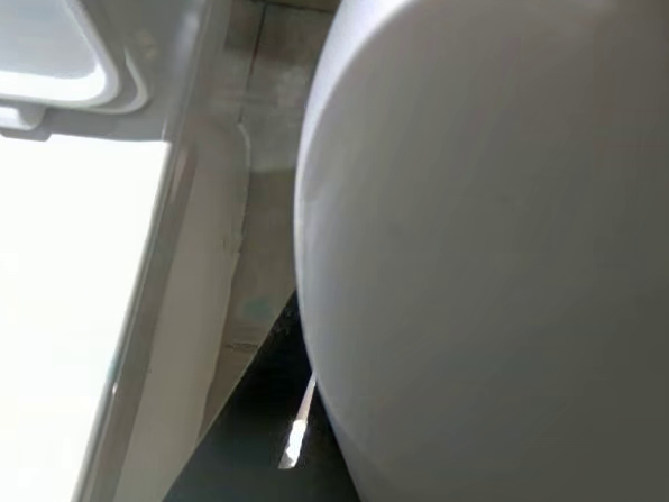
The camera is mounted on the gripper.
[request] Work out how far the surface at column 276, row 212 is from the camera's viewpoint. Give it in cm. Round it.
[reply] 78 centimetres.
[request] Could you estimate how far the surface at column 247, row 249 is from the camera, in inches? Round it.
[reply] 30 inches.
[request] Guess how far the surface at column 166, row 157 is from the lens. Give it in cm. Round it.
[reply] 32 centimetres.
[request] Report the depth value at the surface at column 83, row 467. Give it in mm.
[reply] 291 millimetres.
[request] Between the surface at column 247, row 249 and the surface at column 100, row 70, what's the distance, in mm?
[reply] 500 millimetres.
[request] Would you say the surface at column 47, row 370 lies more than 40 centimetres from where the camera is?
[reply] No.
